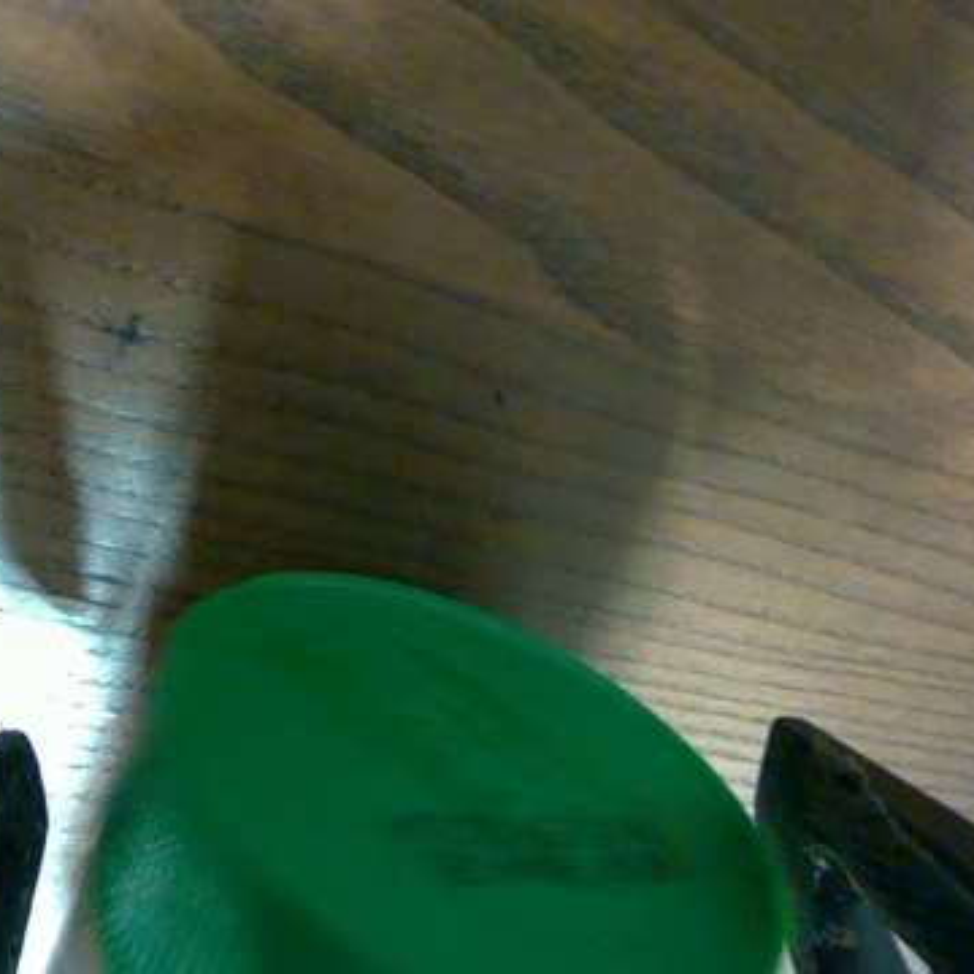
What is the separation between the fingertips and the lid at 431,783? Around 16mm
